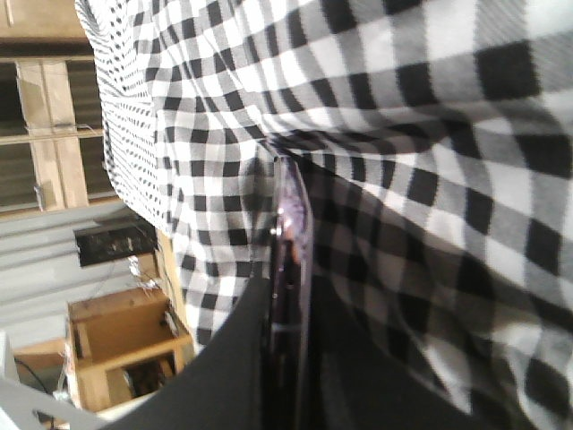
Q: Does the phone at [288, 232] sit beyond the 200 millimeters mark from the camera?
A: Nope
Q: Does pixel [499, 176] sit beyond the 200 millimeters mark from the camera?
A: Nope
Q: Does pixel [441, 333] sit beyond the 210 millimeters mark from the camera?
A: Nope
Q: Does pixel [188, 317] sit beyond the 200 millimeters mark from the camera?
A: Yep
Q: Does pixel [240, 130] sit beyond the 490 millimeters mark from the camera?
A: Nope
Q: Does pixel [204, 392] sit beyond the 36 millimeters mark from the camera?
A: Yep
